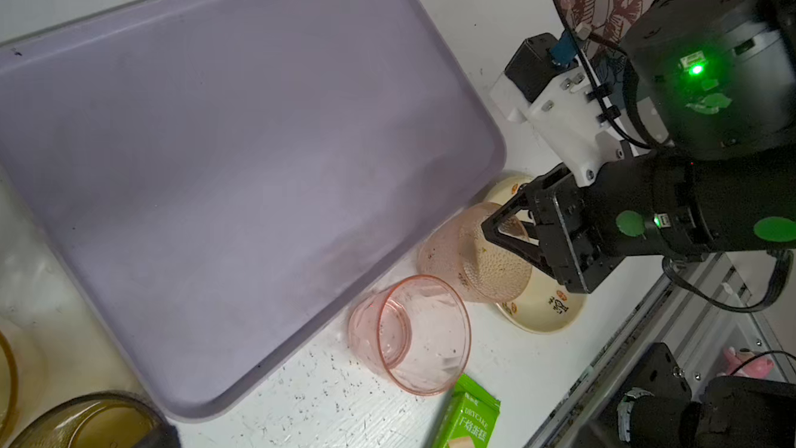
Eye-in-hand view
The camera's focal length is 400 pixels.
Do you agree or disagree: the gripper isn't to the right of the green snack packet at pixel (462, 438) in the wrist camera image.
agree

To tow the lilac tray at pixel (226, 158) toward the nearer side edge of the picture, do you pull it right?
no

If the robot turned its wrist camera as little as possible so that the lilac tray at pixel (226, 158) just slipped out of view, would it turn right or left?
right

